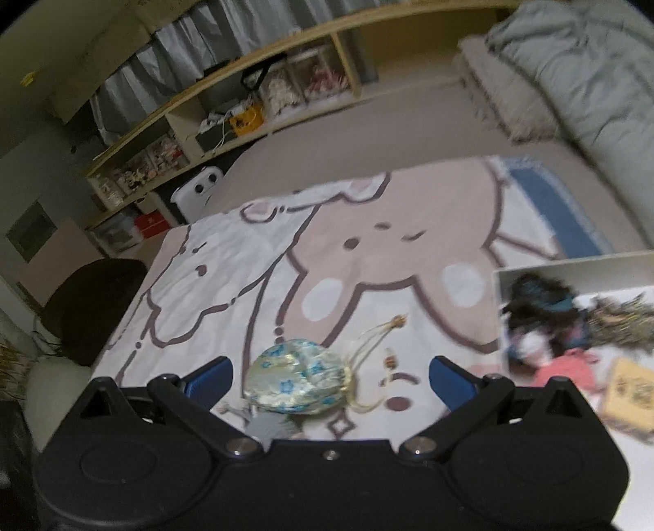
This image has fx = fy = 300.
In the comparison between the surface at (x=304, y=430) and the surface at (x=444, y=521), the closer to the camera is the surface at (x=444, y=521).
In the comparison between the surface at (x=289, y=152) and the surface at (x=155, y=312), the closer to the camera is the surface at (x=155, y=312).
In the comparison between the surface at (x=437, y=143) and the surface at (x=549, y=328), the closer to the camera is the surface at (x=549, y=328).
The vector from the surface at (x=468, y=106) to the surface at (x=155, y=312) has a length of 87.6 centimetres.
Measured from the camera, the surface at (x=468, y=106) is 65.8 centimetres away.
The 3D distance between the surface at (x=549, y=328) and the surface at (x=289, y=152) comes to 75.8 centimetres.
The 3D distance between the surface at (x=444, y=521) and the surface at (x=437, y=143) comes to 67.0 centimetres.
